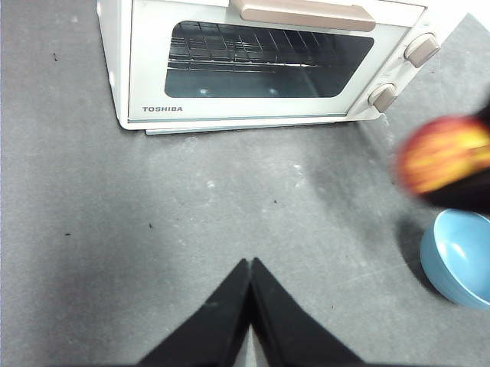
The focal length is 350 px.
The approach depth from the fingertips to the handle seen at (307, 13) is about 21.1 centimeters.
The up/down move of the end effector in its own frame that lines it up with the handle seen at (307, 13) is 10.2 centimeters up.
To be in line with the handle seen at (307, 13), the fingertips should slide 4.5 centimeters to the right.
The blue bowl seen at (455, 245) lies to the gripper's right.
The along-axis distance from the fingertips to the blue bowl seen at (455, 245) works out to 29.1 centimeters.
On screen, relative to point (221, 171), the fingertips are lower.
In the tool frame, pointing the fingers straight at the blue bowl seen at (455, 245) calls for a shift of 26.3 centimeters to the right and 16.2 centimeters down.
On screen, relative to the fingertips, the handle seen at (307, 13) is higher.
